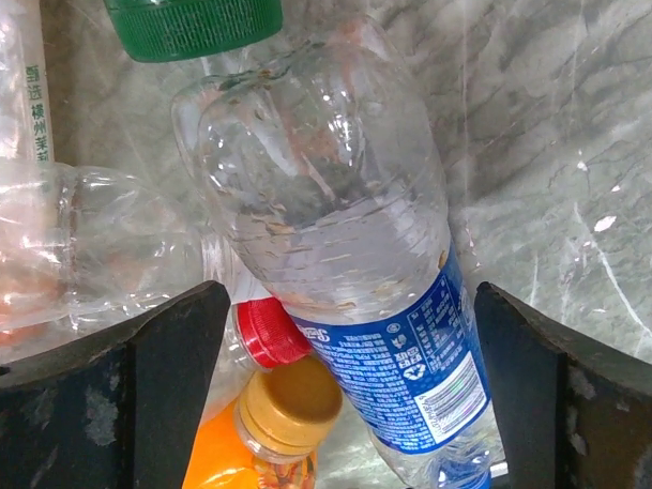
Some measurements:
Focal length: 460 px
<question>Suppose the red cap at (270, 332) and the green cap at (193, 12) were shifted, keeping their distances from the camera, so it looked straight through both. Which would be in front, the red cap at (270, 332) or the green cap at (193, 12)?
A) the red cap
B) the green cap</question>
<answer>B) the green cap</answer>
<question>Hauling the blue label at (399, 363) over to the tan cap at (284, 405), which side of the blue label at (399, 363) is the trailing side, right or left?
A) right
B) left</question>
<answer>A) right</answer>
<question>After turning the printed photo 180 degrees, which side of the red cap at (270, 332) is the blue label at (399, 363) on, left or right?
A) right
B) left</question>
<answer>B) left</answer>
